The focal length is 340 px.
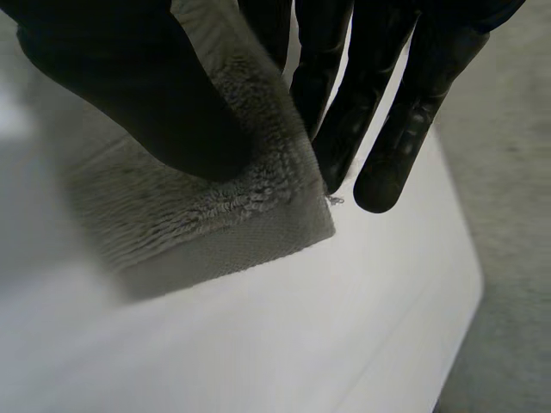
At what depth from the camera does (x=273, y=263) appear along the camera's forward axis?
272mm

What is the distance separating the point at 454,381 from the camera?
0.758 m

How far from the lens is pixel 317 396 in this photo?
0.276 meters

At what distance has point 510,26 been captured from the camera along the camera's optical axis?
51.7cm

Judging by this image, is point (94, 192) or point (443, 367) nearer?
point (94, 192)

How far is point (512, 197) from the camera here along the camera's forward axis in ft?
1.906

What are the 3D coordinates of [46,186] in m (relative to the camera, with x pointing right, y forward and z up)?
(-0.116, 0.173, 0.009)

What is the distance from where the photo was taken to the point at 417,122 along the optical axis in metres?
0.114

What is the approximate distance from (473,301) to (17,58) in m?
0.673

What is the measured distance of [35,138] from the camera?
17.3 cm

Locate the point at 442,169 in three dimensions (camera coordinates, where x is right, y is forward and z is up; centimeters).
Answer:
(31.0, 61.4, 6.2)

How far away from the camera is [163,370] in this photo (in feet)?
0.645

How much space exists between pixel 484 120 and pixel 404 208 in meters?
0.264

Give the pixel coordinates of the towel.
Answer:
(199,216)

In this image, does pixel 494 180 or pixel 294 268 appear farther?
pixel 494 180

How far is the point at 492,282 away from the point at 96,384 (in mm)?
696

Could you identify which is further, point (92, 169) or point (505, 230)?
point (505, 230)

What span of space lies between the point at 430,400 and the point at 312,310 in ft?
0.785
